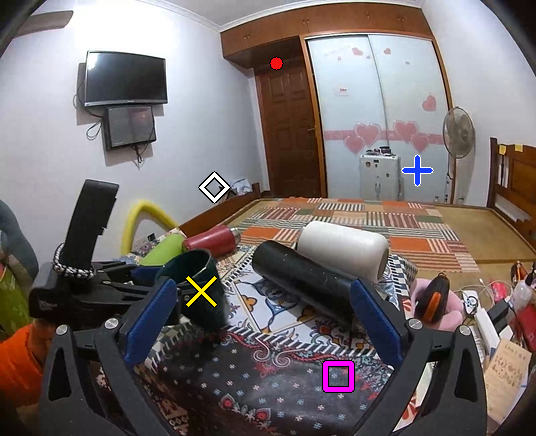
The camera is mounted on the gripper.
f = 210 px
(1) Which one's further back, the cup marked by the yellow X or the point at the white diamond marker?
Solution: The point at the white diamond marker
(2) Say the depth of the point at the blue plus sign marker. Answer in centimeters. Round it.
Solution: ~162 centimeters
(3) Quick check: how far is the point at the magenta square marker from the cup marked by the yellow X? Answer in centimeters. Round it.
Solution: ~16 centimeters
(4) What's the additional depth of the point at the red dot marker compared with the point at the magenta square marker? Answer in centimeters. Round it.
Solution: ~215 centimeters
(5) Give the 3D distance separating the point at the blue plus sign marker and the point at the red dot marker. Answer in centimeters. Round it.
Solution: ~231 centimeters
